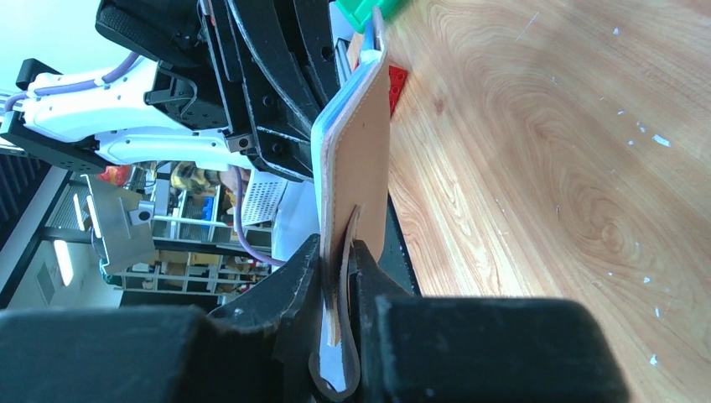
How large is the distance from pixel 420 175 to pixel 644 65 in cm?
20.4

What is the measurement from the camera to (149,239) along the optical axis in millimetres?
934

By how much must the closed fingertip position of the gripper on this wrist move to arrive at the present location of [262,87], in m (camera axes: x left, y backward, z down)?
(0.046, -0.056, -0.082)

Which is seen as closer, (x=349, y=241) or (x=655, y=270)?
(x=349, y=241)

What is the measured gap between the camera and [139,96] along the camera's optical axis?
13.05 inches

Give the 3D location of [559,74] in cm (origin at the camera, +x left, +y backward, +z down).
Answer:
(-13.1, -22.5, -7.9)

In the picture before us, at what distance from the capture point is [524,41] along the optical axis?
0.257 meters

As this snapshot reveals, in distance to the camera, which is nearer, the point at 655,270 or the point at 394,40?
the point at 655,270

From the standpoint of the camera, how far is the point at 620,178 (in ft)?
0.598

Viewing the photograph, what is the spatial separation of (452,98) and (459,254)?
143 mm

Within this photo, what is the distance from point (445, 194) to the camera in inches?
12.53

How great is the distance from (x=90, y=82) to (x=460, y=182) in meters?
0.367

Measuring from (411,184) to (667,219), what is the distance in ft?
0.759

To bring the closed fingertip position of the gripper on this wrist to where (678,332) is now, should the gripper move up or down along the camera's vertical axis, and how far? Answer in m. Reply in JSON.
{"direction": "down", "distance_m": 0.039}

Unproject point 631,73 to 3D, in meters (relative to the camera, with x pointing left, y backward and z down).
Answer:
(-0.146, -0.185, -0.065)

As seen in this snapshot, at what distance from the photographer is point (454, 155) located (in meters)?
0.314

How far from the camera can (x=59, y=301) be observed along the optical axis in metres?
3.863

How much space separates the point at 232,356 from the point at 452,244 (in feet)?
0.895

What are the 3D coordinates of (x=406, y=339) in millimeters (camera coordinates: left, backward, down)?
(-5, -32, 12)

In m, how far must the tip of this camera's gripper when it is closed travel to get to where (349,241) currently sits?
0.023

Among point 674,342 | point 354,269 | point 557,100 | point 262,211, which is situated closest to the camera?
point 354,269

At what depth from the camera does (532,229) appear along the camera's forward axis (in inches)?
8.98

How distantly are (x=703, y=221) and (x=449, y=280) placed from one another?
17.1 cm

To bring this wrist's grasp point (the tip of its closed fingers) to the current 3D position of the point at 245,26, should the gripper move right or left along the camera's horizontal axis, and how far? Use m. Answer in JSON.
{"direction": "left", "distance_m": 0.047}

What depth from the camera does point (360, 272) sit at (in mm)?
102

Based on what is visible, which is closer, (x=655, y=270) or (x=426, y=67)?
(x=655, y=270)

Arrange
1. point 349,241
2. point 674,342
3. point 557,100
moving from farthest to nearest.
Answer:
point 557,100, point 674,342, point 349,241
